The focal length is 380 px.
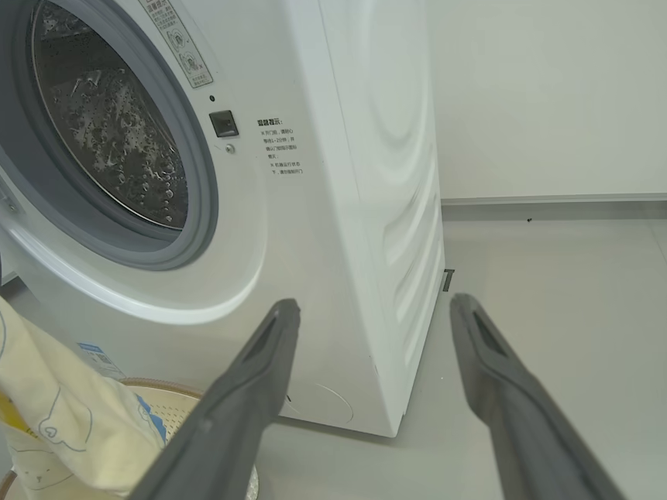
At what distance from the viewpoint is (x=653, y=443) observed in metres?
0.452

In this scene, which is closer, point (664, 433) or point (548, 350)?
point (664, 433)

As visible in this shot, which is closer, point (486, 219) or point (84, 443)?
point (84, 443)

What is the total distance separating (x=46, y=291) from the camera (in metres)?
0.640

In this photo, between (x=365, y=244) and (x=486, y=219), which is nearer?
(x=365, y=244)

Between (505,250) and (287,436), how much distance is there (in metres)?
0.631

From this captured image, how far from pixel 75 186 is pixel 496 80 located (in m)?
0.800

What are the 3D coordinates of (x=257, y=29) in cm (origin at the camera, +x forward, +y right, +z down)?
(27.4, -5.3, -15.5)

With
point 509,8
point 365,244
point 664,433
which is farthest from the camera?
point 509,8

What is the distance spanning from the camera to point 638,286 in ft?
2.228

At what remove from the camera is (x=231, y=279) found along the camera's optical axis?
1.561 ft

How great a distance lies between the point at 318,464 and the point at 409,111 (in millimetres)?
521

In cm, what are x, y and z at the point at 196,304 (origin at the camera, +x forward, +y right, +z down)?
(53.2, -18.3, 7.4)

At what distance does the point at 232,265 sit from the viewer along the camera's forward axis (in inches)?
18.21

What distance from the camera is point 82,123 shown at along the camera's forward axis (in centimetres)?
56.4

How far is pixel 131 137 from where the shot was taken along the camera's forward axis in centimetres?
57.6

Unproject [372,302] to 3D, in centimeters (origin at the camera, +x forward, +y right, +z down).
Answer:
(42.4, 4.4, 5.9)

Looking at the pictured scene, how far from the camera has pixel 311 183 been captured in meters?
0.330

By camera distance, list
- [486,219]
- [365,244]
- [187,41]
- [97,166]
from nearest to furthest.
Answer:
[187,41] < [365,244] < [97,166] < [486,219]

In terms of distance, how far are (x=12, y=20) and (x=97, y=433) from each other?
1.454ft

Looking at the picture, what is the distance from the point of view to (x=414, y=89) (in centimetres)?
52.1

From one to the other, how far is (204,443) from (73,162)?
0.634 meters

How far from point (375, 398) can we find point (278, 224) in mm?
262
